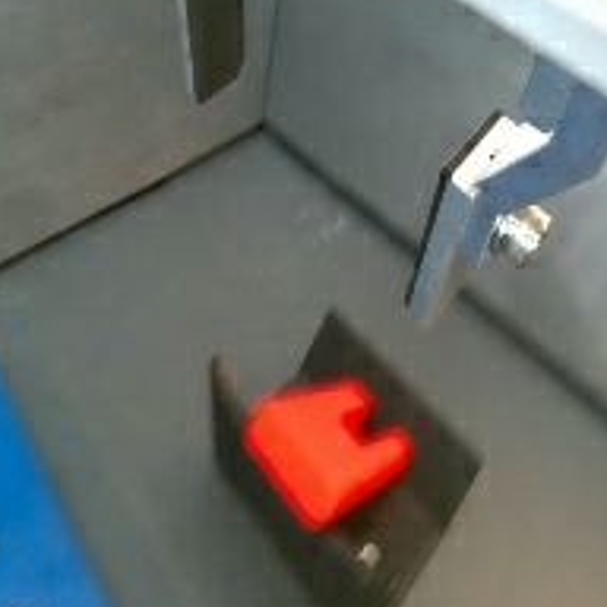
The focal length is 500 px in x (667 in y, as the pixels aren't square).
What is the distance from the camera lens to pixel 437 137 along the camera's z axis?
0.434 m

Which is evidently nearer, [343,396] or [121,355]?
[343,396]

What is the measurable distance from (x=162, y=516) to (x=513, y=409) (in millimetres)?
244

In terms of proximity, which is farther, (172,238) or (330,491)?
(172,238)

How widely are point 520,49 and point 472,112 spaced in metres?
0.053

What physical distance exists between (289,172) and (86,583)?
342 mm

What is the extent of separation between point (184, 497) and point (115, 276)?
15.9cm

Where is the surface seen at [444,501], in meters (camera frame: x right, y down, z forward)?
(0.082, 0.086, 0.297)

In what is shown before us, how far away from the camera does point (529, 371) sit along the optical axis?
380 millimetres

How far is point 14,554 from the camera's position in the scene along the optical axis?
22.0 centimetres

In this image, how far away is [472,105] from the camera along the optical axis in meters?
0.425

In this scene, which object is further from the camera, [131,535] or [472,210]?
[131,535]

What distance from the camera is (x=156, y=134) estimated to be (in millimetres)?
447

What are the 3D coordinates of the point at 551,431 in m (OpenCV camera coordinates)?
(0.171, 0.066, 0.353)

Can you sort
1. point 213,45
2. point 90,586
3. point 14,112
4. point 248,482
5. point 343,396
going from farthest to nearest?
1. point 14,112
2. point 343,396
3. point 248,482
4. point 90,586
5. point 213,45

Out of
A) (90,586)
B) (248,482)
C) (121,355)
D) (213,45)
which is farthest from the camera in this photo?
(121,355)

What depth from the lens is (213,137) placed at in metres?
0.482

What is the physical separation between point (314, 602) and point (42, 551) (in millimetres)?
138

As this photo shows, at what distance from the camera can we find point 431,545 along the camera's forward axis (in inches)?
11.49

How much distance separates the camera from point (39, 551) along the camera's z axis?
22.2cm

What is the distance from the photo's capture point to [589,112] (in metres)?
0.087

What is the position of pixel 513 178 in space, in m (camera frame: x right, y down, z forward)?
(0.042, -0.019, 0.100)

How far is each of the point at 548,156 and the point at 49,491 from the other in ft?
0.788
